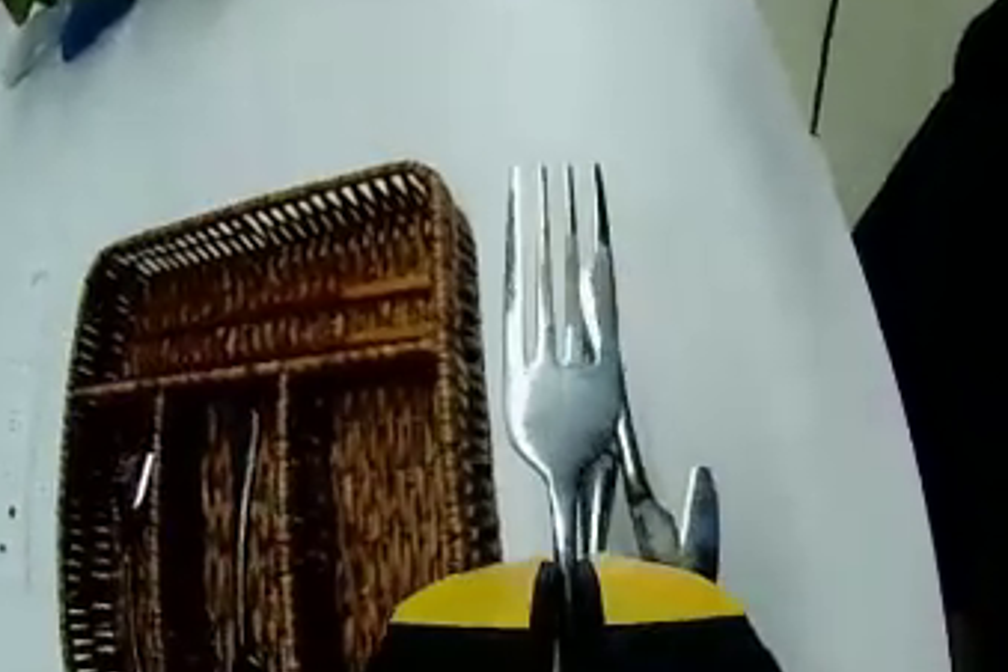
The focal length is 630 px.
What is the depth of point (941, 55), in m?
1.18
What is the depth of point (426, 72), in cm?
39.9
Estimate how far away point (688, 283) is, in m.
0.31
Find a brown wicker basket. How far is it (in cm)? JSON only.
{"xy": [313, 307], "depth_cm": 33.5}
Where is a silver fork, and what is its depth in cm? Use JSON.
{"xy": [563, 382], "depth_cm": 12.8}
